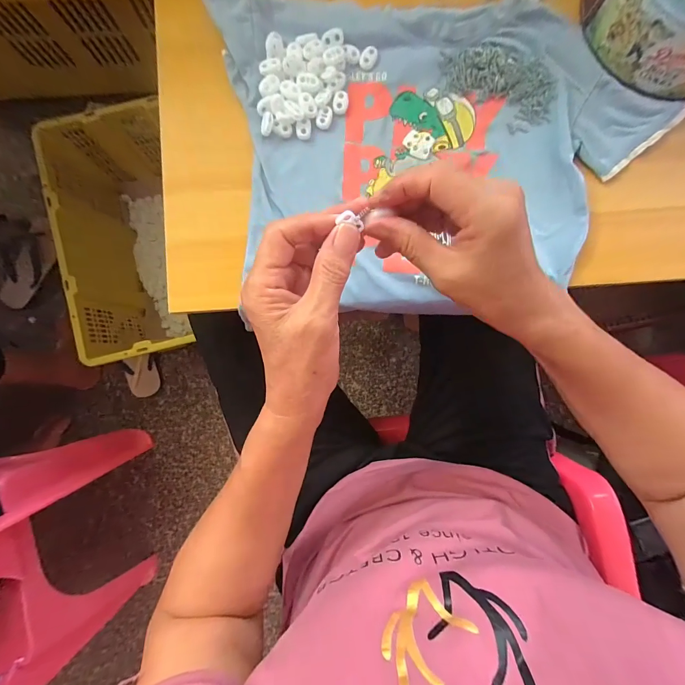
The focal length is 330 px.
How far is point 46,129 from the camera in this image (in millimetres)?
616

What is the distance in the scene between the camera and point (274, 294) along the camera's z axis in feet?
0.66

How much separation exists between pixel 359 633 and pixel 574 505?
1.097 ft

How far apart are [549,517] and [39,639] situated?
812 mm

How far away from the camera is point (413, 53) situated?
1.093 feet

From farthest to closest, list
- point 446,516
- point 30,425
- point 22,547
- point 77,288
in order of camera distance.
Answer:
point 30,425 > point 77,288 > point 22,547 > point 446,516

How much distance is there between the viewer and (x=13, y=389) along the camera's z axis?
0.76 meters

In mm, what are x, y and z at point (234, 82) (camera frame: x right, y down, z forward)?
(-106, -257, 327)

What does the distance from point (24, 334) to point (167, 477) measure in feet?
1.60

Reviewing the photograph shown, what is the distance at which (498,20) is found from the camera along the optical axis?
330 mm

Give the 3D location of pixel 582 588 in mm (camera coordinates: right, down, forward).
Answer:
(142, 146, 196)

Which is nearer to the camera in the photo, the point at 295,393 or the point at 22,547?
the point at 295,393

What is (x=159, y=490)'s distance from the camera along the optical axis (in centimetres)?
82.6

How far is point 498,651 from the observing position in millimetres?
175

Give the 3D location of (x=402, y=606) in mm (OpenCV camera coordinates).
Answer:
(37, 165, 207)

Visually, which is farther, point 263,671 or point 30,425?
point 30,425

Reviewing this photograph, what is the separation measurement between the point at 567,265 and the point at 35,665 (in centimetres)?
97.2

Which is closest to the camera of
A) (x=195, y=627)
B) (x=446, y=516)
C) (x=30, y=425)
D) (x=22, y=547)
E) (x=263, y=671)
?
(x=263, y=671)

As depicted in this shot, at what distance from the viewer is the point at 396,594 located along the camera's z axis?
21.5 cm

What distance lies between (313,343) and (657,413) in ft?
0.82

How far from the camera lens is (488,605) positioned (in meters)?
0.19

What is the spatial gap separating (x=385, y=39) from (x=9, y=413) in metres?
1.04
